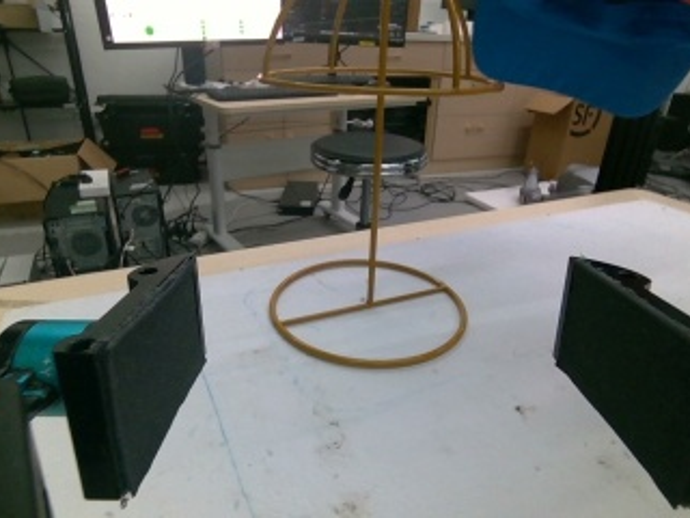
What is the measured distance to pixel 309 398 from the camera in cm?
29.5

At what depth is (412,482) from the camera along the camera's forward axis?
24.1cm

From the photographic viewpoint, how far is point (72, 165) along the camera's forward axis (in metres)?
2.21

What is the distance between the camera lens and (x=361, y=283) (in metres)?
0.43

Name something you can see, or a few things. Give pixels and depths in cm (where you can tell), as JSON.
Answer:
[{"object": "stand", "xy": [371, 268], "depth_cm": 37.7}, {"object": "cap", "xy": [589, 50]}]

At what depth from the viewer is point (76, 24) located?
8.493 ft

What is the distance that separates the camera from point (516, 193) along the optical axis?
277.7cm

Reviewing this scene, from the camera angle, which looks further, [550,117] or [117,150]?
[550,117]

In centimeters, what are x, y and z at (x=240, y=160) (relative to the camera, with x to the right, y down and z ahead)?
(-51.2, -47.9, 227.8)

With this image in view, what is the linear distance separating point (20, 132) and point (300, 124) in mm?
1714

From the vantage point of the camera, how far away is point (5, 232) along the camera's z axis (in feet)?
6.96

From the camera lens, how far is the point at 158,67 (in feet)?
9.22

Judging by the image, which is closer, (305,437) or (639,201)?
(305,437)

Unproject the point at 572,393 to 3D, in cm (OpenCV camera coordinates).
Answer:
(14.7, 8.8, 30.6)

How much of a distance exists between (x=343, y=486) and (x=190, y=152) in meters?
2.78

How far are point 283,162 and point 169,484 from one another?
231.8cm

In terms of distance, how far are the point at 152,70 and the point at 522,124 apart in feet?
7.99

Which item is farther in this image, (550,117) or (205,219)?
(550,117)
